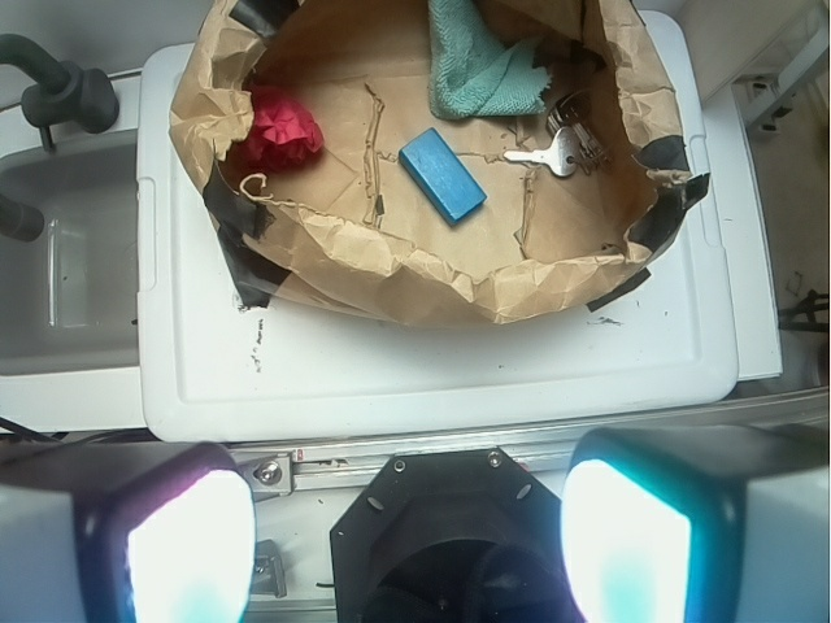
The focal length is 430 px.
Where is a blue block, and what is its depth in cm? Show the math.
Position in the image: (439, 174)
Endpoints: (413, 139), (469, 212)
Apparent span = sqrt((469 - 413)^2 + (212 - 139)^2) = 92 px
Real span: about 6.2 cm
Depth = focal length * real span / apparent span = 430 * 6.2 / 92 = 29.0 cm
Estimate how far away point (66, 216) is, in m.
0.307
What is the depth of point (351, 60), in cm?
30.6
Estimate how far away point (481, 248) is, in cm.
29.4
